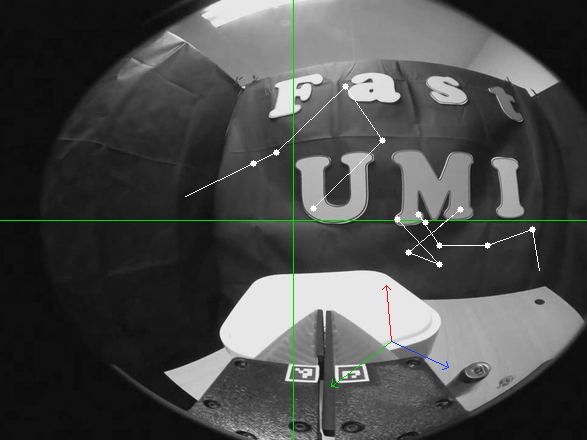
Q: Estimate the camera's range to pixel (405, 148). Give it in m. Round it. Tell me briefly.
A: 0.56 m from the camera.
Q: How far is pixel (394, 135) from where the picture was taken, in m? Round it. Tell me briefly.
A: Approximately 0.57 m.
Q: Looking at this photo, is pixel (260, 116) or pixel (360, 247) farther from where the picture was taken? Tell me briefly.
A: My answer is pixel (260, 116).
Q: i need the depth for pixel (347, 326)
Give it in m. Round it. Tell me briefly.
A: It's roughly 0.12 m from the lens.
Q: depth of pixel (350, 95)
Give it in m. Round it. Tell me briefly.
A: Maybe 0.64 m.
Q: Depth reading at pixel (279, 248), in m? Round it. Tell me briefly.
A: Estimated at 0.81 m.
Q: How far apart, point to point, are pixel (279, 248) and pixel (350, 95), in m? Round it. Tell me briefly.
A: I'd say 0.81 m.
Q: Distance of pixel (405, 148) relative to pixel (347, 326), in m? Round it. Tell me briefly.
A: Estimated: 0.68 m.
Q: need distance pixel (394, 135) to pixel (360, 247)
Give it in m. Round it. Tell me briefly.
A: It comes to 0.50 m.
